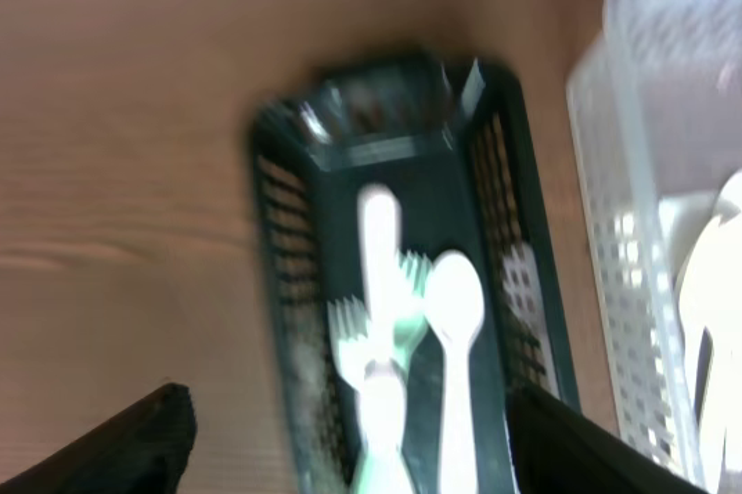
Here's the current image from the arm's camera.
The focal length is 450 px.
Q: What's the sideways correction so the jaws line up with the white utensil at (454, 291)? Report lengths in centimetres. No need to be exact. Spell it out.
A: Right: seven centimetres.
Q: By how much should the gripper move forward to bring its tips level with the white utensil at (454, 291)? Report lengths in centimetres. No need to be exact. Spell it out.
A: Sixteen centimetres.
